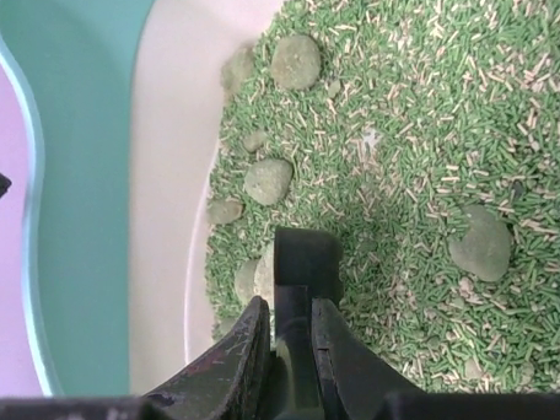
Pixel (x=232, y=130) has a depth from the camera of 0.35 m.
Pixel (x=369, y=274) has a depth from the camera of 0.27 m.
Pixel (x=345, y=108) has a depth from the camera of 0.30 m.
